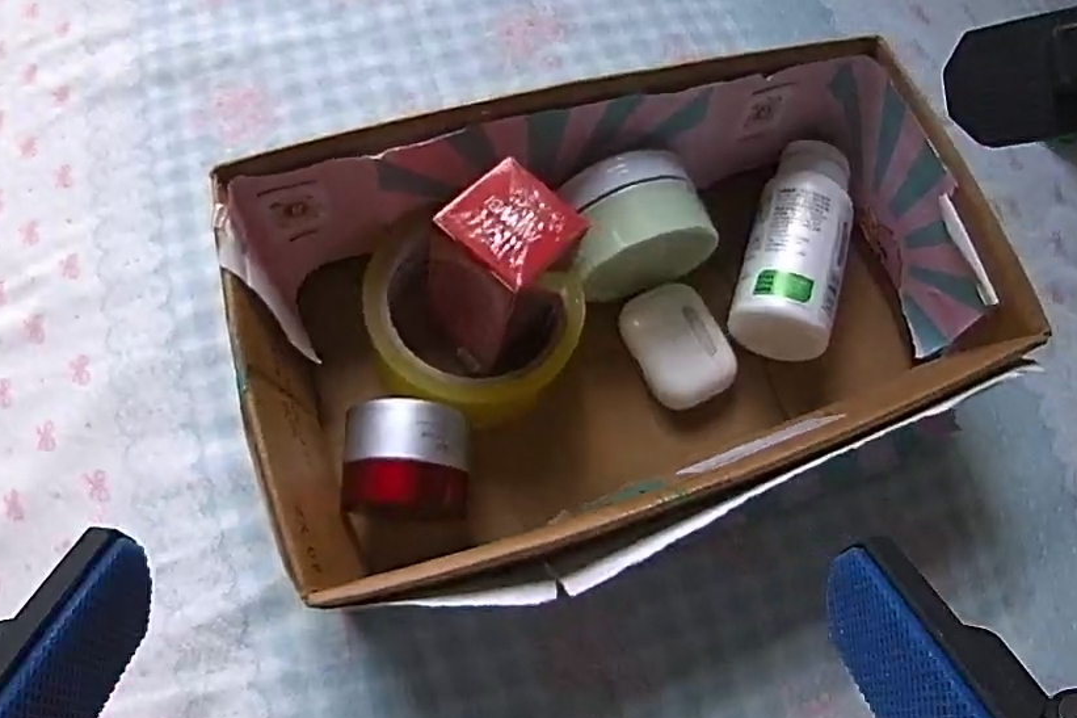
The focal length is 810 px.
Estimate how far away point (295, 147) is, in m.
0.310
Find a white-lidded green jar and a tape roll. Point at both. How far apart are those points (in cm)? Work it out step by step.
White-lidded green jar: pixel (648, 226), depth ~ 33.8 cm
Tape roll: pixel (495, 398), depth ~ 33.0 cm
Difference in the image plane ~ 9.7 cm
Depth difference = 33.8 - 33.0 = 0.8 cm
Distance = sqrt(difference in the image plane**2 + depth difference**2) = sqrt(9.7**2 + 0.8**2) = 9.7 cm
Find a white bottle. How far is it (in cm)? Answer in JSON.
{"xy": [794, 261], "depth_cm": 34.8}
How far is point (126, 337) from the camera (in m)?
0.373
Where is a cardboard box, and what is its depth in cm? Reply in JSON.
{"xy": [597, 481], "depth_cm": 35.7}
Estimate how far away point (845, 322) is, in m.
0.390
